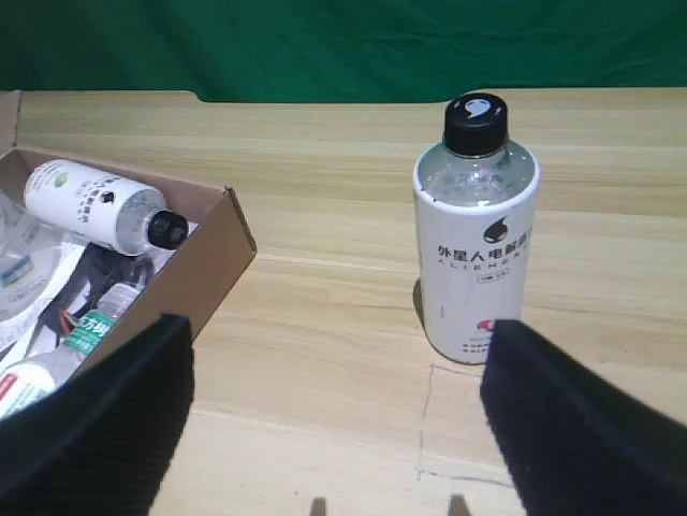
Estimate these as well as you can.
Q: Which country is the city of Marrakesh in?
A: Morocco
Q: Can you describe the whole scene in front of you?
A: A light wooden tabletop fills most of the view, with green fabric behind it. A bottle with a white label and black cap stands on the right, and an open cardboard box holding bottles and other items sits on the left. Two dark gripper fingers reach in from the bottom of the view.
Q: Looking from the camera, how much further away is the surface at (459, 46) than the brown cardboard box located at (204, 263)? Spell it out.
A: Three hundred forty millimetres.
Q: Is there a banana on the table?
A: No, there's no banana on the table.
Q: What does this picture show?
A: A white-labelled bottle with a black cap stands on a wooden table between dark gripper fingers, with an open cardboard box of bottles and other items to the left.
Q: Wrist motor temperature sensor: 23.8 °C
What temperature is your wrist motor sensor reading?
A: It reads 23.8 °C.
